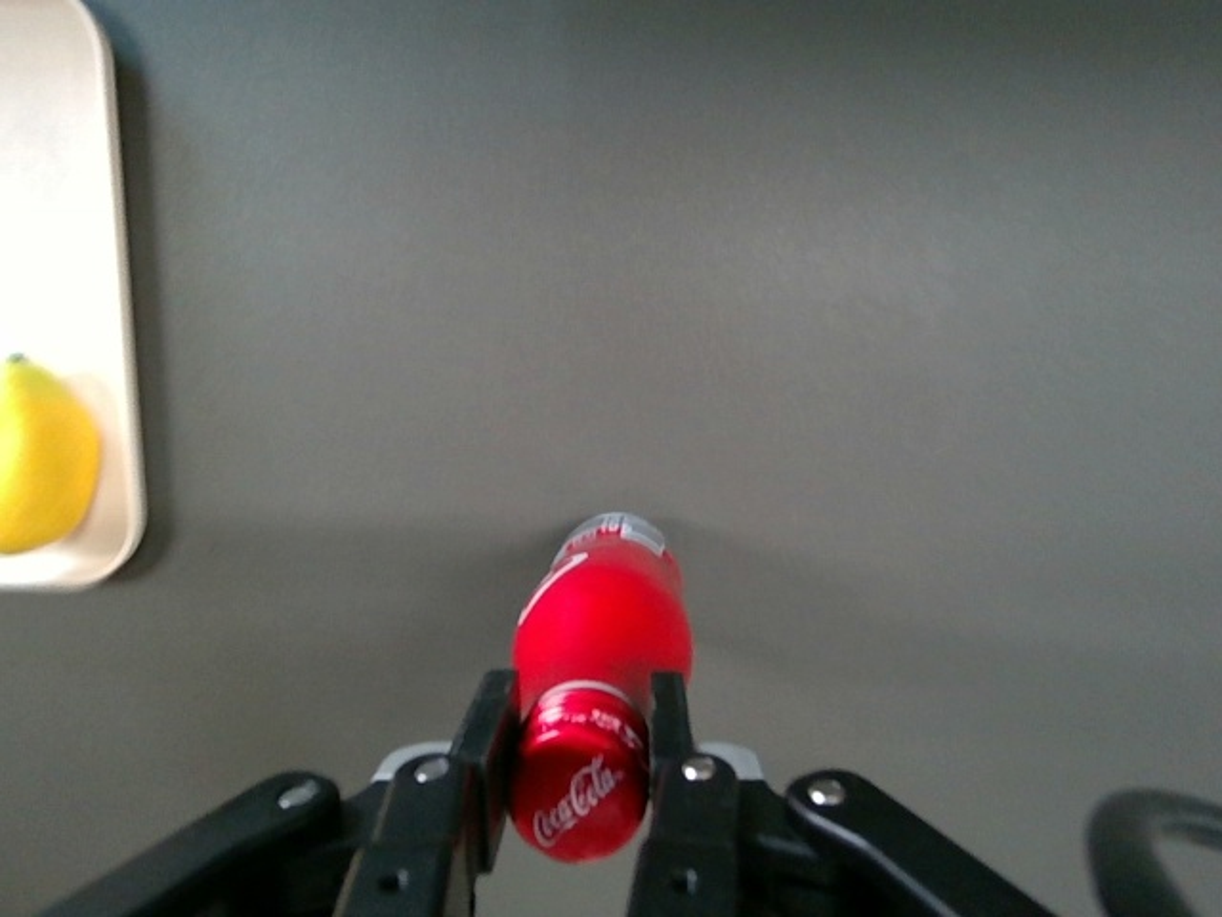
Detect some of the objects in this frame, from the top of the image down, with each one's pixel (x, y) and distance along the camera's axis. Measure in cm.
- beige tray: [63, 276]; 32.5 cm
- yellow lemon: [50, 444]; 30.2 cm

